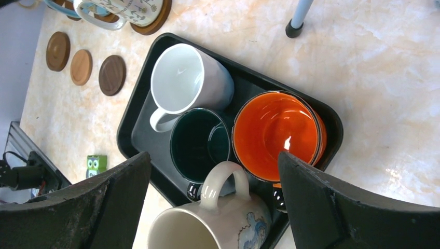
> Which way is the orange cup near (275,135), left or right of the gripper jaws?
right
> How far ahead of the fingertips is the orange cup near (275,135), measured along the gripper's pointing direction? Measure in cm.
10.0cm
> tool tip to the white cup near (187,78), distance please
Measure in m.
0.206m
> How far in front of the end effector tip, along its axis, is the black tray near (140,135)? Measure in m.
0.188m
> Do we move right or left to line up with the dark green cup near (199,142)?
left
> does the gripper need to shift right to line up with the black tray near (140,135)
no
